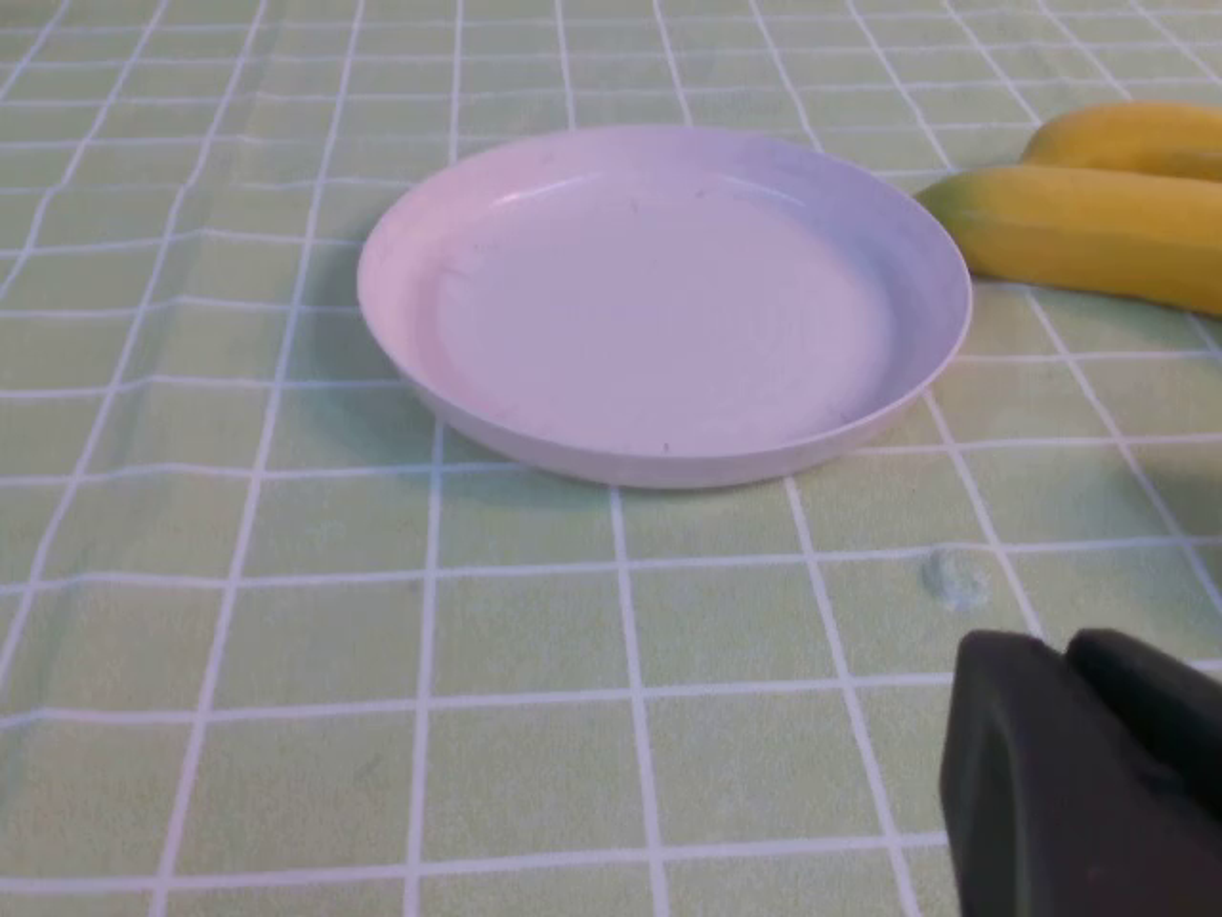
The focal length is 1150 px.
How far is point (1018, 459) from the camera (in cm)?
33.8
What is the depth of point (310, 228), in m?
0.44
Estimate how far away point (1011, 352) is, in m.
0.38
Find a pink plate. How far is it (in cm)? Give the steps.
Pixel: (659, 308)
Opposite edges: (359, 307), (970, 307)
Span in the image = 970 - 359 = 611 px
Physical span: about 19.0 cm
Depth = focal length * physical span / span in the image = 1150 * 19.0 / 611 = 35.8 cm
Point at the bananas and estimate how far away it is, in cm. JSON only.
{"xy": [1098, 230], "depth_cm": 38.3}
